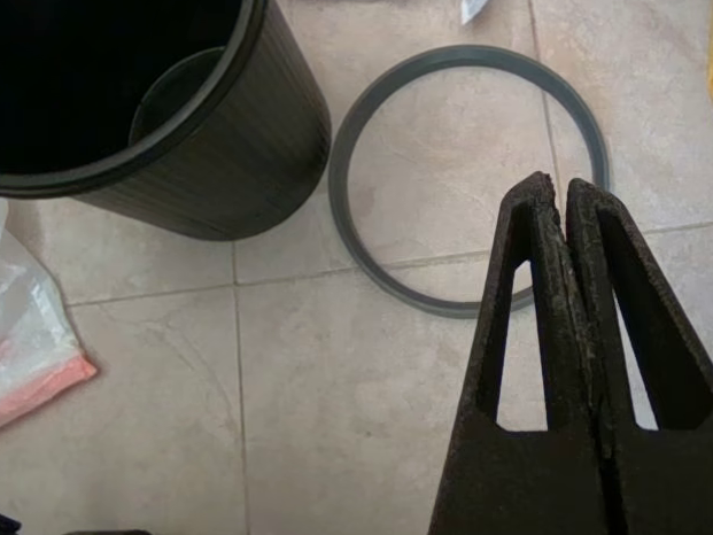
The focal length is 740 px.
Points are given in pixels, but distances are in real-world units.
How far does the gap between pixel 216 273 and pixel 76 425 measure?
0.179 meters

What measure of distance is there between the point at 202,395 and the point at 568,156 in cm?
39.6

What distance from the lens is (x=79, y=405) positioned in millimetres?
722

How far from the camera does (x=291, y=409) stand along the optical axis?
2.231 feet

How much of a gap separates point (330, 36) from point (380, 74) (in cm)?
6.5

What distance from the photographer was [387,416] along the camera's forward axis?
2.165ft

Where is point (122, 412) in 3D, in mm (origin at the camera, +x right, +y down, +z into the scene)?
(-202, 128, 713)

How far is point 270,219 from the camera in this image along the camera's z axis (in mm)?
688

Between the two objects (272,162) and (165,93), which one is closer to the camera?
(272,162)

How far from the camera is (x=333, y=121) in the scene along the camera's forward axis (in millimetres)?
716

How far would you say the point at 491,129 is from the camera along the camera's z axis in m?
0.680

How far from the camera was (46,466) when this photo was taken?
28.33 inches

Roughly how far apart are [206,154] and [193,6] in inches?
9.80

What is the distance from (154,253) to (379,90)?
0.259 m

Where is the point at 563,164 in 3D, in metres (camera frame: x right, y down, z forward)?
(0.191, -0.095, 0.659)

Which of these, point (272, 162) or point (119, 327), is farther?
point (119, 327)

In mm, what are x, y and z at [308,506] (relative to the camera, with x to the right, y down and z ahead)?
(-38, 206, 663)

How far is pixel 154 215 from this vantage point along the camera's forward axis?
1.912ft

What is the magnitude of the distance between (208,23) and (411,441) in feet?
1.387

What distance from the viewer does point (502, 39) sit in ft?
2.263
